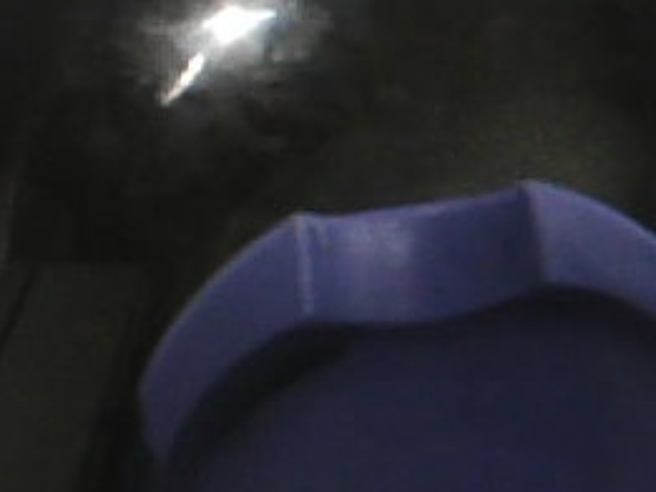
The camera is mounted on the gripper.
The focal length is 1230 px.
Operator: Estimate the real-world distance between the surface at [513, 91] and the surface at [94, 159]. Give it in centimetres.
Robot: 5.1 cm
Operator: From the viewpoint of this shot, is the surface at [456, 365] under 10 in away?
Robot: yep
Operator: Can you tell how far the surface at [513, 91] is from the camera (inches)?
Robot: 5.7 in
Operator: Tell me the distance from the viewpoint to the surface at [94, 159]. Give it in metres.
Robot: 0.152 m
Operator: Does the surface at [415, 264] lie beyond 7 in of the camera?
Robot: nope
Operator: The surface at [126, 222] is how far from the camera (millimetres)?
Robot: 149 mm
